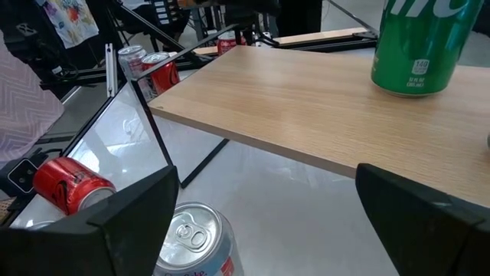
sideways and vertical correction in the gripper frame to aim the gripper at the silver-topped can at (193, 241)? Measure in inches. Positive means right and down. -1.8, 2.9
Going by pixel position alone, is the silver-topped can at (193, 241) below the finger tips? yes
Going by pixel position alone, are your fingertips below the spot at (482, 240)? no
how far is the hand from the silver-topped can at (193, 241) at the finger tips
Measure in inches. 3.8
